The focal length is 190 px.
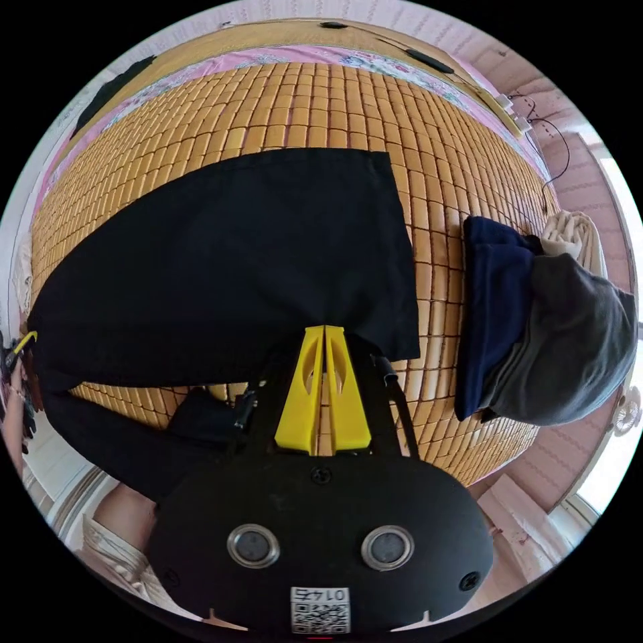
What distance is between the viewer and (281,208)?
0.549 ft

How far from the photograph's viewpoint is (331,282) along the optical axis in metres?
0.18

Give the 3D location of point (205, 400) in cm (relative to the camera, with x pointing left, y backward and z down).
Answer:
(13.3, -18.0, 8.2)

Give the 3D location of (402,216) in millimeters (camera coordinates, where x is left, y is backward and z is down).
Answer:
(-90, -177, -126)

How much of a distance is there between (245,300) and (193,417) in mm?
153

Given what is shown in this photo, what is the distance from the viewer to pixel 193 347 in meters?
0.17

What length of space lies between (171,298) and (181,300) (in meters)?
0.01

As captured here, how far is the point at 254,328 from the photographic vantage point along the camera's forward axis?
7.09 inches

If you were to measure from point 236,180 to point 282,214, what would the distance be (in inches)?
2.84

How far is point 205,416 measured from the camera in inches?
6.94

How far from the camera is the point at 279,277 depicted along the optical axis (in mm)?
175

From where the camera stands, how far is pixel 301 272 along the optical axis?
0.584 feet

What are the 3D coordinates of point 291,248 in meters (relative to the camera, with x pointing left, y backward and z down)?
(0.031, -0.174, -0.080)

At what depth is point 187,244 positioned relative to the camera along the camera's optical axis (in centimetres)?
15.8

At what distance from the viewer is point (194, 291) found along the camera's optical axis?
0.552ft

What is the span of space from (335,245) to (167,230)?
0.19 metres

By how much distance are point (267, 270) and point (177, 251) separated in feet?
0.36

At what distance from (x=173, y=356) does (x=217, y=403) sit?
7.4cm
